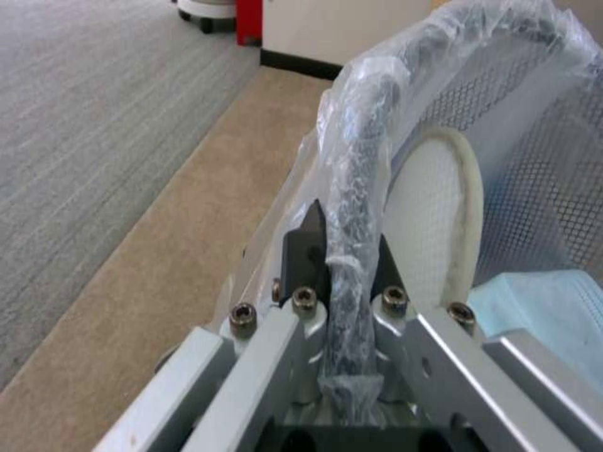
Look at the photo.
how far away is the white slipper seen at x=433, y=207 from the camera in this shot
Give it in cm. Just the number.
15.3
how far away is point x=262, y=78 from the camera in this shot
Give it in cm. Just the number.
111.3
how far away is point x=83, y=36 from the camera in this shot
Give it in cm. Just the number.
122.9
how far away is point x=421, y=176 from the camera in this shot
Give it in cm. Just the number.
15.9
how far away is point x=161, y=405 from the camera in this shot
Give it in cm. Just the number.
6.6
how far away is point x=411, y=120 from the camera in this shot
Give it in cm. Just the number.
14.5
